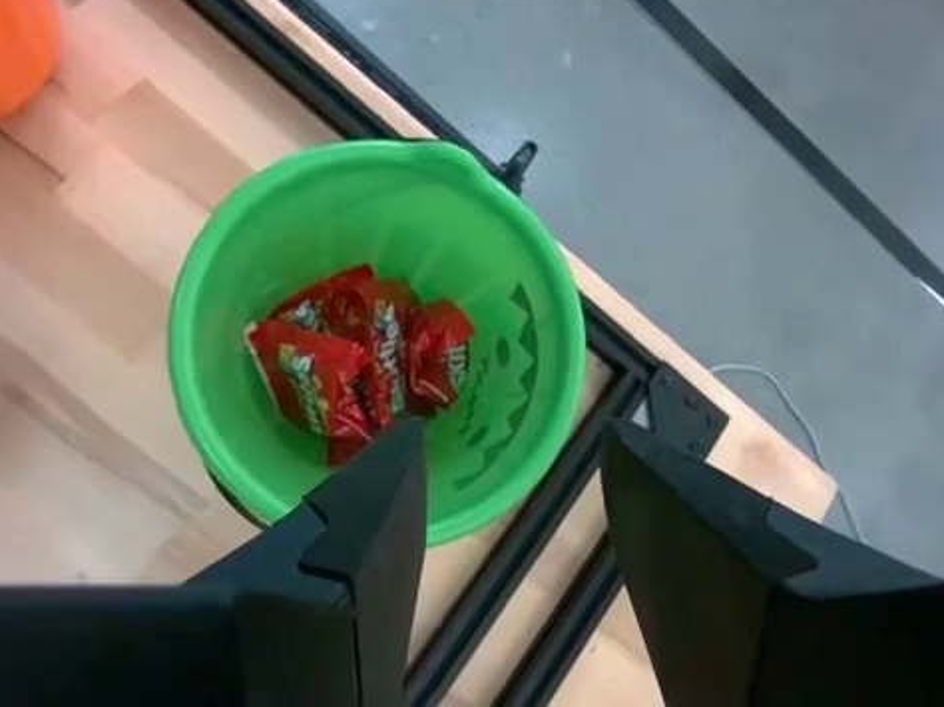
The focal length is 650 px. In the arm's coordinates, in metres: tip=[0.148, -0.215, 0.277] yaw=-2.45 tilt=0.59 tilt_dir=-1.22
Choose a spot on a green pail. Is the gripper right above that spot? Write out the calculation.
Green pail: at (459, 249)
Going straight down, the gripper lands at: (383, 464)
Offset right in the image ≈ 0.027 m
Offset up in the image ≈ 0.105 m
Image right, in the arm's axes = (cos(yaw), sin(yaw)) = (cos(-2.45), sin(-2.45)) = (-0.770, -0.638)
Image up, in the arm's axes = (-sin(yaw), cos(yaw)) = (0.638, -0.770)
Move = offset right · image right + offset up · image up = 0.027 · (-0.770, -0.638) + 0.105 · (0.638, -0.770) = (0.046, -0.098) m
Goal = tip + move = (0.148, -0.215) + (0.046, -0.098) = (0.194, -0.313) m
Distance to move = √(0.046² + (-0.098)²) = 0.108 m
Lined up (within 0.02 m)? 0.108 ≥ 0.02, so no
